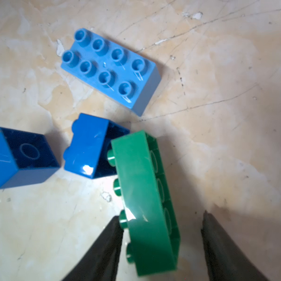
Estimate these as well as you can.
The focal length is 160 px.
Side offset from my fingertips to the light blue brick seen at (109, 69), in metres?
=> 0.036 m to the left
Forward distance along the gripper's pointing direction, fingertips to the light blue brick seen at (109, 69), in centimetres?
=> around 5.3 cm
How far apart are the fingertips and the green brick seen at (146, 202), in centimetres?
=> around 2.8 cm
